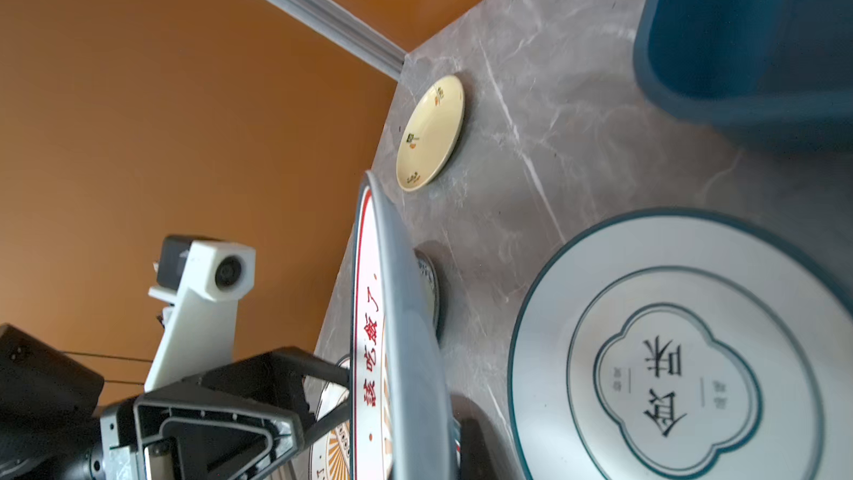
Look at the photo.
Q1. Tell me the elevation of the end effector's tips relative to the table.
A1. About 15.8cm.

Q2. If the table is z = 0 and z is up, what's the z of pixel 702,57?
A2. About 3.3cm.

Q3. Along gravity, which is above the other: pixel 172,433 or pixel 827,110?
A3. Pixel 172,433.

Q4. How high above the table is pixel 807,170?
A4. About 0.0cm.

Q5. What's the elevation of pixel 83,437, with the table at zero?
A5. About 24.3cm.

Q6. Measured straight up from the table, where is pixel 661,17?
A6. About 7.0cm.

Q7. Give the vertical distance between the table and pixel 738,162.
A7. About 0.0cm.

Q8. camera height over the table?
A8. About 22.2cm.

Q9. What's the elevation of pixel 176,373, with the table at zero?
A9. About 21.1cm.

